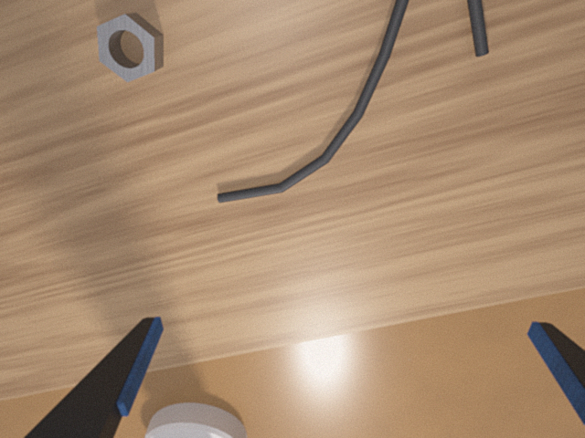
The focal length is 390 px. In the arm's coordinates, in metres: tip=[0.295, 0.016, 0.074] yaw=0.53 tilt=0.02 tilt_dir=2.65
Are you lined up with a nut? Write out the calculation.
Nut: pixel (116, 53)
Going straight down, the gripper lands at: (325, 146)
Error right in the picture ~ -0.101 m
Error up in the picture ~ 0.050 m
Picture right, in the arm's axes = (cos(yaw), sin(yaw)) = (cos(0.53), sin(0.53)) = (0.863, 0.506)
Picture up, in the arm's axes = (-sin(yaw), cos(yaw)) = (-0.506, 0.863)
Move = error right * picture right + error up * picture up = -0.101 * (0.863, 0.506) + 0.050 * (-0.506, 0.863) = (-0.112, -0.008) m
Goal = tip + move = (0.295, 0.016) + (-0.112, -0.008) = (0.183, 0.008) m
Distance to move = sqrt((-0.112)**2 + (-0.008)**2) = 0.112 m
Lined up (within 0.02 m)? 0.112 >= 0.02, so no
